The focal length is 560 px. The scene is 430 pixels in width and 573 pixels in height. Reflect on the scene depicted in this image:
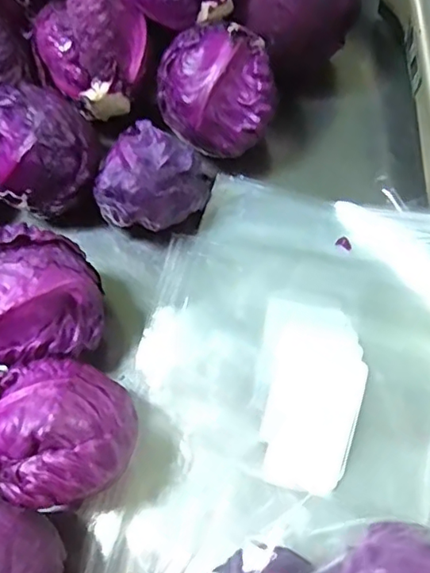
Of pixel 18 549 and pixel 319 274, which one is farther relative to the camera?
pixel 319 274

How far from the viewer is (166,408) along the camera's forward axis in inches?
17.92

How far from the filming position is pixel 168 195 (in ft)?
1.605

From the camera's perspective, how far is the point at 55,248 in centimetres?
42.6

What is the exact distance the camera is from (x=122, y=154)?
1.582ft

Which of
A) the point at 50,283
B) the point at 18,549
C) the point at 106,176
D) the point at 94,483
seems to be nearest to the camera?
the point at 18,549

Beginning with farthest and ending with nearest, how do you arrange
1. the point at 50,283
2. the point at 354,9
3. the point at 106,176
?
the point at 354,9 > the point at 106,176 > the point at 50,283

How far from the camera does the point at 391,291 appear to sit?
0.481 metres

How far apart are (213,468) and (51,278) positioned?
19.3 centimetres

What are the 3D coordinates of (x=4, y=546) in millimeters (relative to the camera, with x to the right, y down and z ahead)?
(-130, 161, 332)

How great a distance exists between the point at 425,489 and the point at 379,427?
60 millimetres

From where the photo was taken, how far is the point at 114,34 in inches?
20.17

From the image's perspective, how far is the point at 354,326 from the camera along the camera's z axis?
46.3 cm

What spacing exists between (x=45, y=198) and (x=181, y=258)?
0.127 m

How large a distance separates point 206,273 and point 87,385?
0.152 m

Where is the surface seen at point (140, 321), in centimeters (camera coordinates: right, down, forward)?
(-6.6, 3.2, 49.2)

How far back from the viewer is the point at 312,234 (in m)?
0.515

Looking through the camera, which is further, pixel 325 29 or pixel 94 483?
pixel 325 29

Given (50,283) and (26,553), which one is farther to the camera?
(50,283)

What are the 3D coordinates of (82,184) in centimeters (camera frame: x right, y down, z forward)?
(-11.4, -8.6, 50.2)

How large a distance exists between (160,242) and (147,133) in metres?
0.097

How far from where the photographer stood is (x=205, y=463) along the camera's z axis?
0.435 metres

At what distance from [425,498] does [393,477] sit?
2.9 cm
